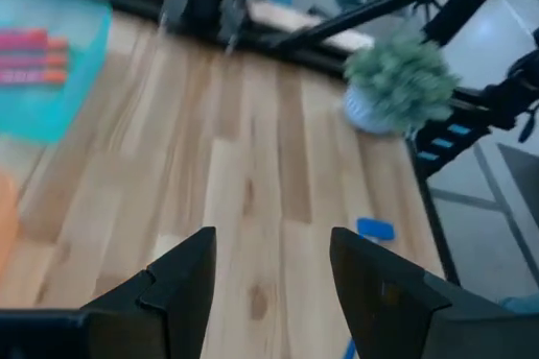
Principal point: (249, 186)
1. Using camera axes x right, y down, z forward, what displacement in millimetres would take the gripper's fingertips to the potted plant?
(196, -156, 338)
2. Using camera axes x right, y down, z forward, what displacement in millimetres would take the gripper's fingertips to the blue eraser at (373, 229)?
(149, 36, 322)
